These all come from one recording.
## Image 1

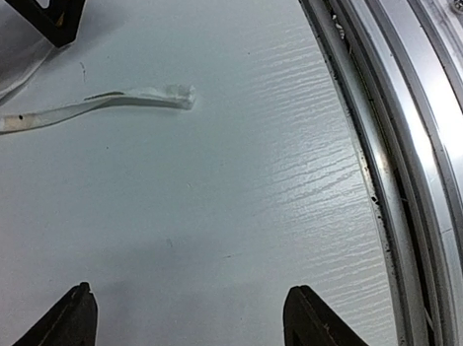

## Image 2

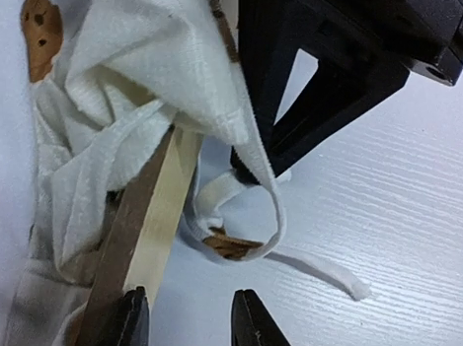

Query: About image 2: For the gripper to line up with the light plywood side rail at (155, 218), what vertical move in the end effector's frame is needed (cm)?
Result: Looking through the wrist camera, the vertical separation between the gripper's forward line and the light plywood side rail at (155, 218) is 1.7 cm up.
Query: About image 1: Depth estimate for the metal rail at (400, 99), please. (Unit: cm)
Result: The metal rail at (400, 99) sits 16.0 cm from the camera.
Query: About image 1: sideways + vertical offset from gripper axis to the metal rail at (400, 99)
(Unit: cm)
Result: Centering the claw on the metal rail at (400, 99) means moving it 11.4 cm right and 3.6 cm up.
